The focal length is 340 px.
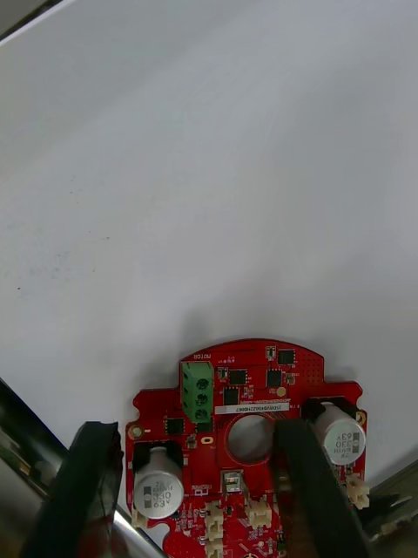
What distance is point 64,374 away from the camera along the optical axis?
118 millimetres

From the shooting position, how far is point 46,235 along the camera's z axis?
10.7 centimetres

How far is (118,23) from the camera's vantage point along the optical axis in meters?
0.10

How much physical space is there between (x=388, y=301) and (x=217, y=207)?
7.4cm

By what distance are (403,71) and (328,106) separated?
0.088 ft

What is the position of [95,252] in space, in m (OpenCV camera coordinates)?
(-0.034, -0.006, 0.110)

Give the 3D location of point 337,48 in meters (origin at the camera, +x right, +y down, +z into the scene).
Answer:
(0.042, -0.068, 0.104)

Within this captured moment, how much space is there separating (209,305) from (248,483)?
68 mm

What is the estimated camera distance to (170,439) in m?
0.12

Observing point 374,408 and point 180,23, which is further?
point 374,408

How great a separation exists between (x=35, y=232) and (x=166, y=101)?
5.7 centimetres

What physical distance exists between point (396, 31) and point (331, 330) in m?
0.10

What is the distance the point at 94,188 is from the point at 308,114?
71 millimetres

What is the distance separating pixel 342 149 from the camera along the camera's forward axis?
0.11 meters

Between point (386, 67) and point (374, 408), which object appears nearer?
point (386, 67)

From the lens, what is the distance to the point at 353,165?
0.372 feet

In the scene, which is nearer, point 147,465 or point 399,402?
point 147,465

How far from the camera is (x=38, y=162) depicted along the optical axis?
0.10m

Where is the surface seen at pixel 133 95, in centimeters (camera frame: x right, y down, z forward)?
(-2.0, -5.2, 10.1)

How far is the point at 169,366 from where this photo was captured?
0.12 metres

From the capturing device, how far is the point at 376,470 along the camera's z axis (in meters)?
0.14
